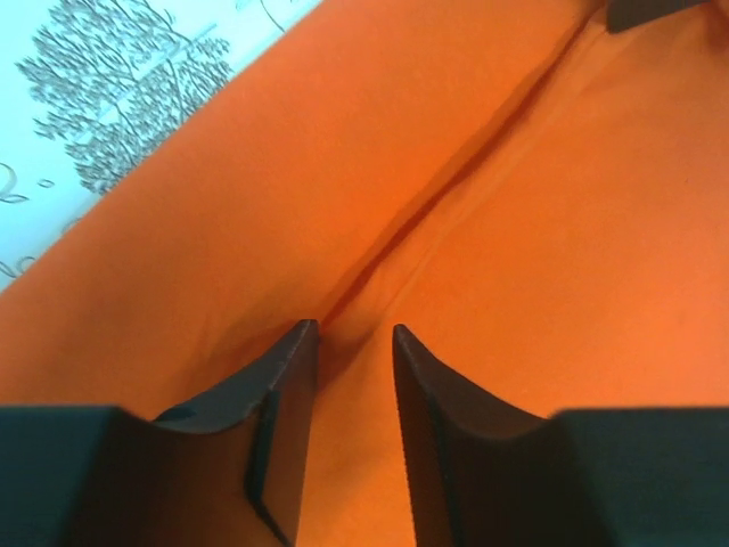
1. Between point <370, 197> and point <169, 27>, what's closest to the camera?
point <169, 27>
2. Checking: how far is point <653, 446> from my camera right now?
1.2 in
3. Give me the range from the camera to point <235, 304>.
5.7 in
